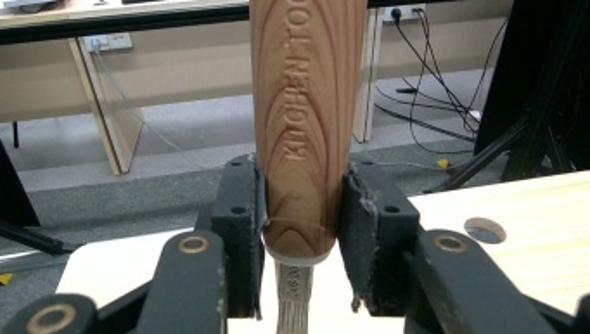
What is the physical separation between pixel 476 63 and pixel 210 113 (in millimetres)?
1275

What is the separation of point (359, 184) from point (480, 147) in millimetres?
1666

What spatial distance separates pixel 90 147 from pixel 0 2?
657mm

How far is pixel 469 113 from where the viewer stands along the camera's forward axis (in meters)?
1.91

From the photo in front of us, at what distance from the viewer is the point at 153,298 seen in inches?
2.24

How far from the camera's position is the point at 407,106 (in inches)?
80.66

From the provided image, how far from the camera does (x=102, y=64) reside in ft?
4.20

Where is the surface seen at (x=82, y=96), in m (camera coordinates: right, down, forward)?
(-0.776, -0.258, 1.305)

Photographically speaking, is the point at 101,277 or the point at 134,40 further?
the point at 134,40

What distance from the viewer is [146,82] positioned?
1.35 meters

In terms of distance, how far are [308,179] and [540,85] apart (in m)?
1.48

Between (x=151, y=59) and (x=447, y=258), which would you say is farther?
(x=151, y=59)

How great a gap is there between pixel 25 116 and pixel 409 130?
166.3 centimetres

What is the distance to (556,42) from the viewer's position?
3.967 ft

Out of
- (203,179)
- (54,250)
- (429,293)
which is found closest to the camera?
(429,293)

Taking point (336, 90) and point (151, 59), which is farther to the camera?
point (151, 59)

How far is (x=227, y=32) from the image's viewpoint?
4.350ft

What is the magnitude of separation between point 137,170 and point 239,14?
87.3 centimetres

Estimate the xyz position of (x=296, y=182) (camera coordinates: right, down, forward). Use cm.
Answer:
(0.0, 0.4, 9.4)

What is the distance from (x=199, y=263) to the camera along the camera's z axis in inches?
2.58

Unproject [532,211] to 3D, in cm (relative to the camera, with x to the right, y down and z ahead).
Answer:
(32.3, 6.1, 53.8)

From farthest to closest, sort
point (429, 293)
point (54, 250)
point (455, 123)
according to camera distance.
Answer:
point (455, 123) > point (54, 250) > point (429, 293)

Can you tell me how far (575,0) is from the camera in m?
1.13
